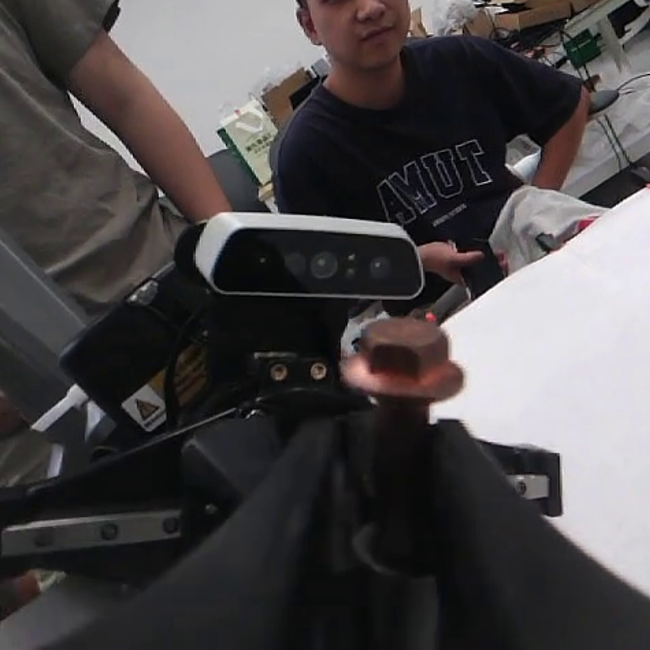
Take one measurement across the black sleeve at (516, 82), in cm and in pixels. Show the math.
Physical size: about 11.3 cm
Endpoints: (501, 118), (527, 58)
Apparent size = sqrt((527 - 501)^2 + (118 - 58)^2) = 65 px
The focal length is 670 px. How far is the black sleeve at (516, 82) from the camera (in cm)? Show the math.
Depth = focal length * physical size / apparent size = 670 * 11.3 / 65 = 116.5 cm
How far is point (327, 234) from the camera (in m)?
0.196
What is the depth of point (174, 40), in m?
3.441
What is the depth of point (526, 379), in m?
0.536
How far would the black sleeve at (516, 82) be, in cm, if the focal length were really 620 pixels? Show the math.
Depth = focal length * physical size / apparent size = 620 * 11.3 / 65 = 107.8 cm
